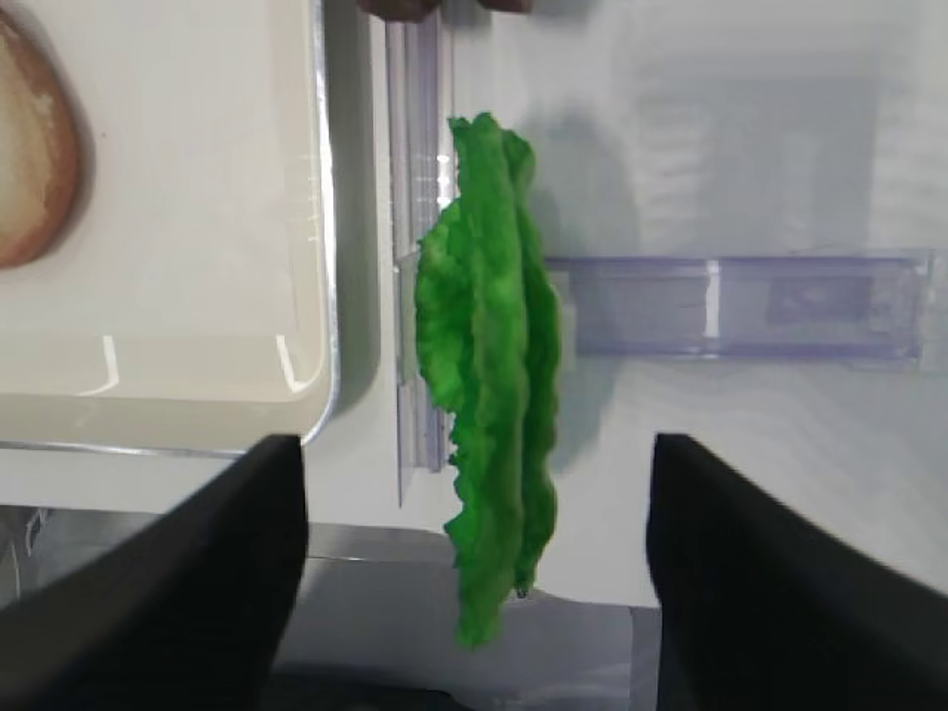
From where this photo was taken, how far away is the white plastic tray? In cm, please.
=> 25.5cm
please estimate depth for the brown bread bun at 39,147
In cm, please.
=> 23.2cm
